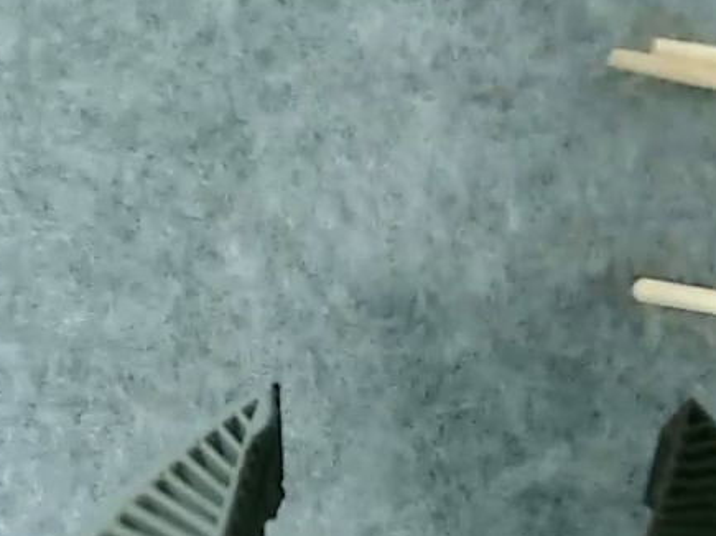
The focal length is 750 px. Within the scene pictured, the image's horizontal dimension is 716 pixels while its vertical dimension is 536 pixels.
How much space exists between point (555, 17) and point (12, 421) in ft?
0.488

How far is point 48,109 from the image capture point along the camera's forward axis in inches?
6.41

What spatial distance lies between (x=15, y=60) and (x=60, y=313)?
55 mm

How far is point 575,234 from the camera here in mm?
168

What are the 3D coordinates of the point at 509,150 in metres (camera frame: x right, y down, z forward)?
(0.034, -0.026, 0.168)

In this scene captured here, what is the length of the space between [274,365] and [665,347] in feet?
0.290

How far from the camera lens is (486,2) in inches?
6.63

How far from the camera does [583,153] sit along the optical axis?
0.554ft

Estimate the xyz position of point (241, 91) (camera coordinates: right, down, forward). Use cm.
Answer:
(-2.6, -3.8, 16.5)

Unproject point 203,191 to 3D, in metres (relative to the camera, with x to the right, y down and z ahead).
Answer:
(-0.034, -0.017, 0.165)

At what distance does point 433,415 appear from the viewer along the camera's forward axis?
16.6cm

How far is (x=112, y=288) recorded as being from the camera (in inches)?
6.43

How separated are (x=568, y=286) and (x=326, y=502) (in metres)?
0.073

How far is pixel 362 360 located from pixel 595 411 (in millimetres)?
54

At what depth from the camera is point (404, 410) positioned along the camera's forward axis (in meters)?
0.166

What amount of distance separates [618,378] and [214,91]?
4.34 inches

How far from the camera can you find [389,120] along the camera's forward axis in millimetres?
167

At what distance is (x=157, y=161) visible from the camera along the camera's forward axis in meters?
0.164
